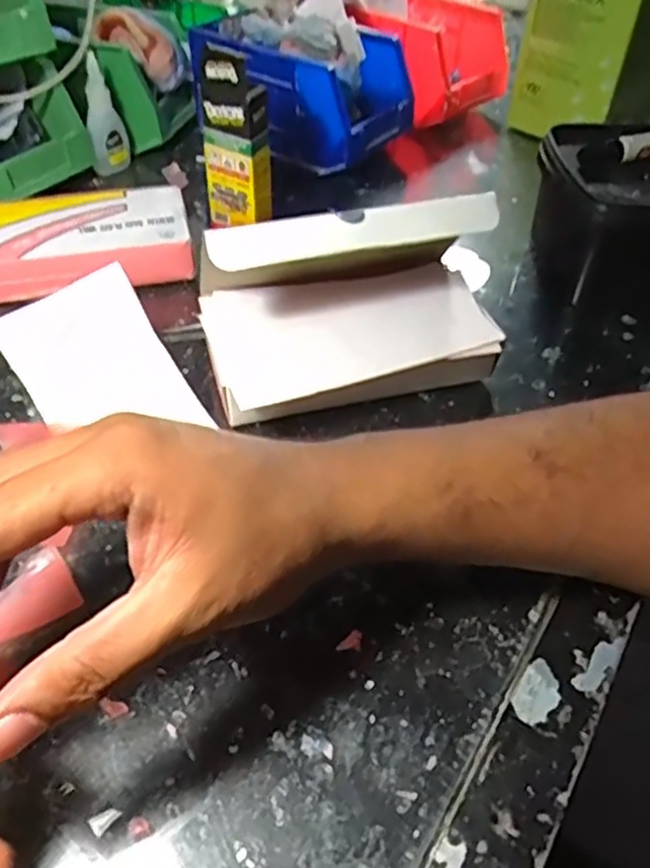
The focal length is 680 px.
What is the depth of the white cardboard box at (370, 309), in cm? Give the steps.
Edge pixels: (199, 272), (496, 226)
Physical span ≈ 15.9 cm
Apparent span = √((496 - 199)² + (272 - 226)²) = 301 px
Depth = focal length × physical span / apparent span = 680 × 15.9 / 301 = 35.9 cm
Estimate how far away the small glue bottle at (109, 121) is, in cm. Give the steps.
Edge pixels: (90, 49), (113, 174)
Physical span ≈ 10.1 cm
Apparent span = √((113 - 90)² + (174 - 49)²) = 127 px
Depth = focal length × physical span / apparent span = 680 × 10.1 / 127 = 54.1 cm
